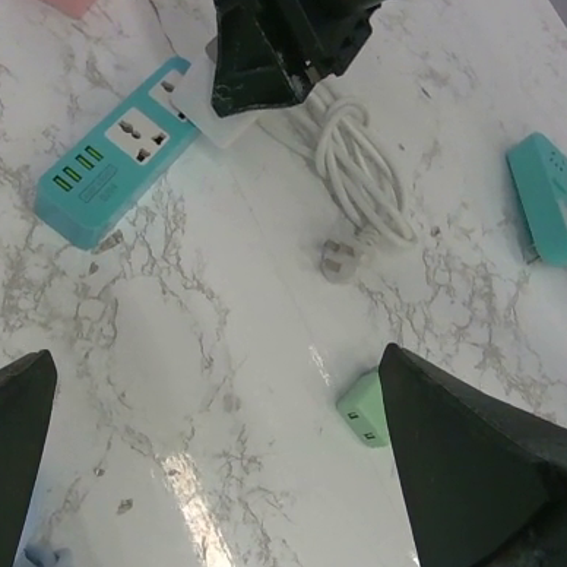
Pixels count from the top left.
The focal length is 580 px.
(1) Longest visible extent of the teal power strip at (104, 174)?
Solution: I make the teal power strip at (104, 174) about 12.1 centimeters.
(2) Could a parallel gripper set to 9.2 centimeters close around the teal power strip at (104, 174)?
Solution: yes
